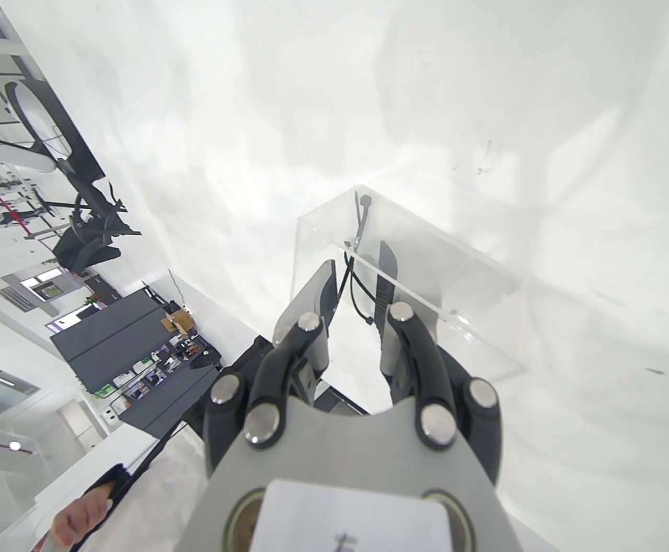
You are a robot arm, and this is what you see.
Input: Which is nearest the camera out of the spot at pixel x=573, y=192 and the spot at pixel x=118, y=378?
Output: The spot at pixel x=573, y=192.
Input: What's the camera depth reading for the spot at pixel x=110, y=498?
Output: Around 0.593m.
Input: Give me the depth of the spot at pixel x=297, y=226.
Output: Around 0.162m.
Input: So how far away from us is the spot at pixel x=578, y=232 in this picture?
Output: Around 0.079m.
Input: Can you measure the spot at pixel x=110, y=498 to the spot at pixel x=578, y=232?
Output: Around 1.080m.
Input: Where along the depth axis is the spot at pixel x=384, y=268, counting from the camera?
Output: Around 0.106m.
